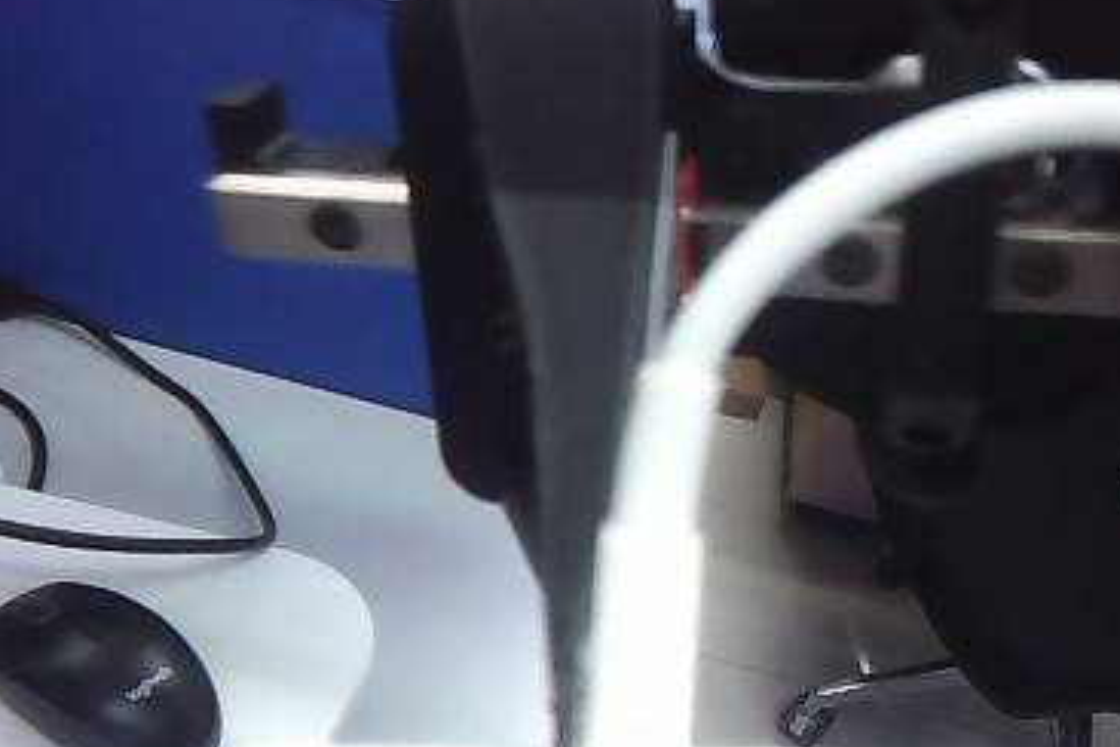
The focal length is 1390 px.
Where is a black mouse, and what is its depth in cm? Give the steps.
Position in the image: (96, 678)
Edges: (52, 740), (157, 617)
Span in the image = √((157 - 52)² + (740 - 617)²) = 162 px
Actual span ≈ 6.0 cm
Depth = focal length · actual span / span in the image = 1390 · 6.0 / 162 = 51.5 cm
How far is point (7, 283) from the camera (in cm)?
76.6
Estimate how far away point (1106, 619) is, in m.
1.360
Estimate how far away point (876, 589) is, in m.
1.984
